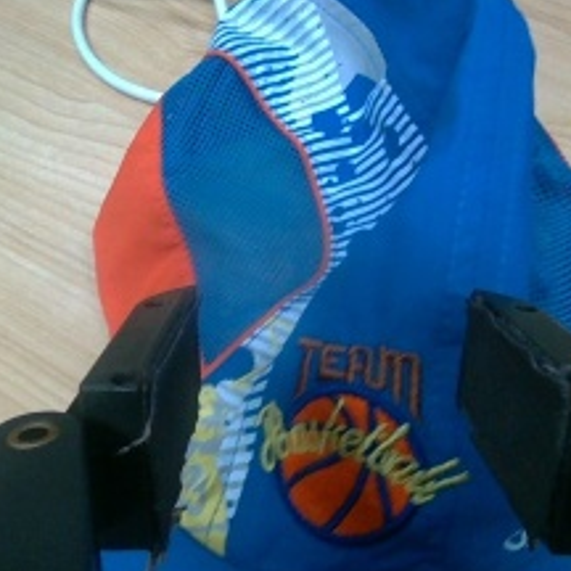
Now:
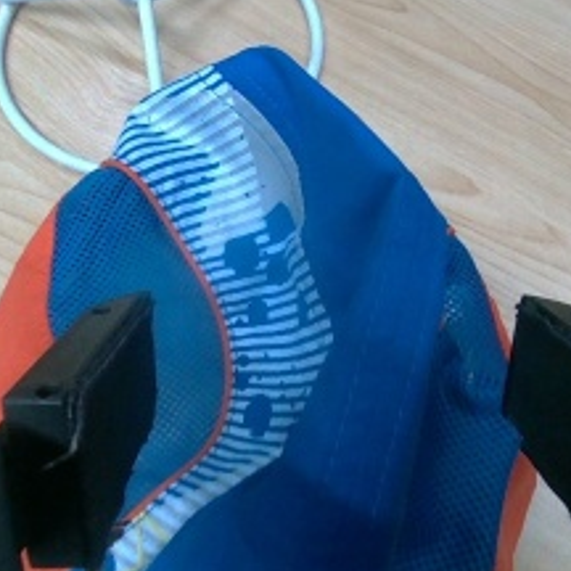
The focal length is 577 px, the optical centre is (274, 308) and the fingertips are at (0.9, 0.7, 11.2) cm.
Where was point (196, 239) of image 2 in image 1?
[286, 114]
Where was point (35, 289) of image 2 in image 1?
[148, 164]
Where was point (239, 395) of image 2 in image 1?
[338, 238]
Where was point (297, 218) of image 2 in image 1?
[378, 77]
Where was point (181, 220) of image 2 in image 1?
[271, 100]
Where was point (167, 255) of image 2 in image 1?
[263, 126]
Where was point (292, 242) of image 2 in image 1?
[375, 96]
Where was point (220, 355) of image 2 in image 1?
[316, 211]
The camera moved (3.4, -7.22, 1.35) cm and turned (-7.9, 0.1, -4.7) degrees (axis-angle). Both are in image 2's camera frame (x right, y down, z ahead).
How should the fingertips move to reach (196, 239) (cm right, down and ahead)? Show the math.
Same point in image 1: (286, 114)
Lens distortion: small
With the camera's turn undone = (286, 114) rotated by (7.9, -0.1, 4.7) degrees = (306, 22)
Disparity in y = 22 - 239 = -217 px
Pixels from centre = 22 - 308 = -286 px
Depth = (focal length * move down - pixels from centre * move ahead) / disparity = (577 * (-7.22) - (-286) * 1.35) / (-217) = (-4165.94 - (-386.1)) / (-217) = -3779.84 / (-217) = 17.4 cm
Right of the camera = (x - centre x) * depth / focal length = (196 - 274) * 17.4 / 577 = -2.4 cm
Down from the camera = (y - centre y) * depth / focal length = (239 - 308) * 17.4 / 577 = -2.1 cm
From the fingertips = (right, down, depth) - fingertips = (-2.4, -2.1, 17.4) - (0.9, 0.7, 11.2) = (-3.3, -2.8, 6.2) cm
Would closing now pinch that exact spot? no
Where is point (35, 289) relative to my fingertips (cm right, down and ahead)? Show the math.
Same point in image 1: (148, 164)
Lens distortion: small
With the camera's turn undone = (148, 164) rotated by (7.9, -0.1, 4.7) degrees = (157, 65)
Disparity in y = 65 - 289 = -224 px
Pixels from centre = 65 - 308 = -243 px
Depth = (focal length * move down - pixels from centre * move ahead) / disparity = (577 * (-7.22) - (-243) * 1.35) / (-224) = (-4165.94 - (-328.05)) / (-224) = -3837.89 / (-224) = 17.1 cm
Right of the camera = (x - centre x) * depth / focal length = (35 - 274) * 17.1 / 577 = -7.1 cm
Down from the camera = (y - centre y) * depth / focal length = (289 - 308) * 17.1 / 577 = -0.6 cm
From the fingertips = (right, down, depth) - fingertips = (-7.1, -0.6, 17.1) - (0.9, 0.7, 11.2) = (-8.0, -1.3, 5.9) cm
Would closing now pinch that exact spot? no
